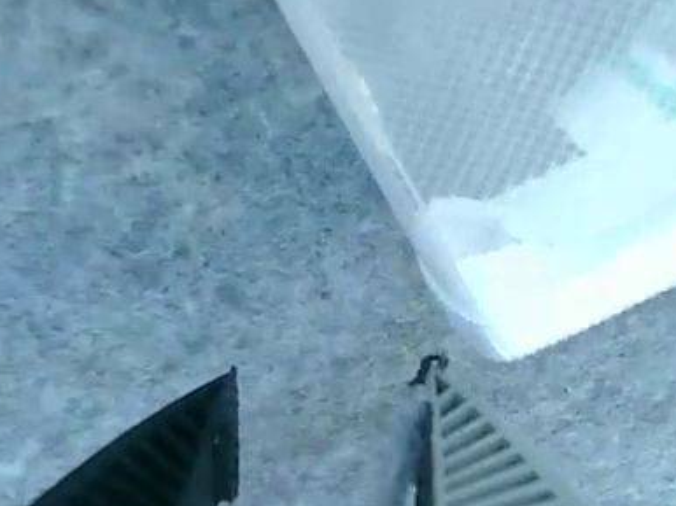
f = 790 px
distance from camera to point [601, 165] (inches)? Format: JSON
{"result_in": 6.1}
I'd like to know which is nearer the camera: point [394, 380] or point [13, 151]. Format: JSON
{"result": "point [13, 151]"}
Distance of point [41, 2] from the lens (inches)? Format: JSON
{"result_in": 4.7}
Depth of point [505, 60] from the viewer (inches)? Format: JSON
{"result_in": 5.4}
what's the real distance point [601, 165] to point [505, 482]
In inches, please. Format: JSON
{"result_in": 3.0}
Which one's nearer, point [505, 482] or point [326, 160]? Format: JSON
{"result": "point [505, 482]"}
